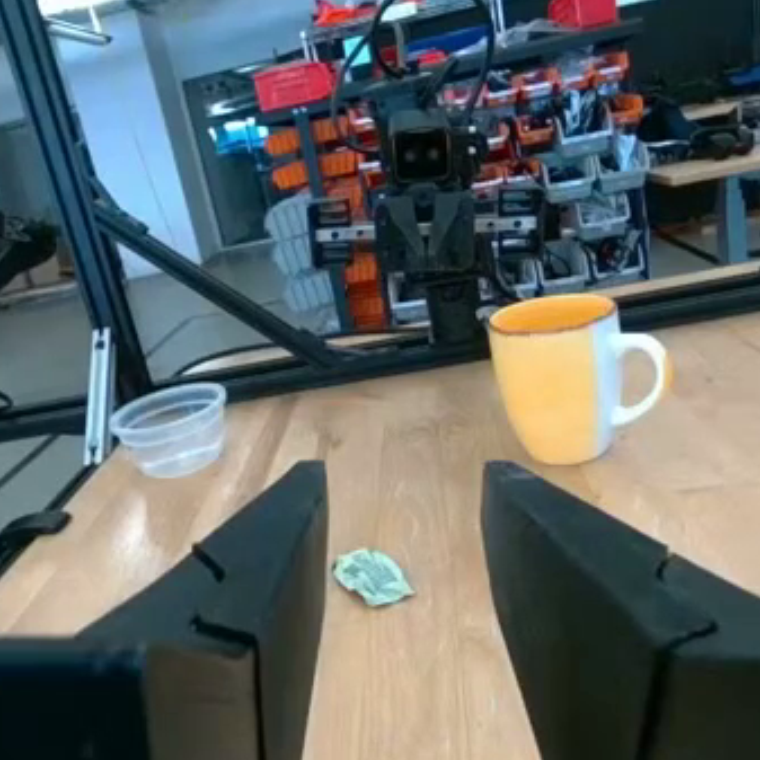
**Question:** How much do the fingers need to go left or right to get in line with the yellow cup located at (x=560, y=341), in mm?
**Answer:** 134 mm right

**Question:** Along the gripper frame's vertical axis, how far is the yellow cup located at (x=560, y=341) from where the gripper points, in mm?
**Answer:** 92 mm down

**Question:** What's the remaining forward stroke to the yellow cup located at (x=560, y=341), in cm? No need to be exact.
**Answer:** 34 cm

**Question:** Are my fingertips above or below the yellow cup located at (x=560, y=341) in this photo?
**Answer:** below

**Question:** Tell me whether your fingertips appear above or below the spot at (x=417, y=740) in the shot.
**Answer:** above

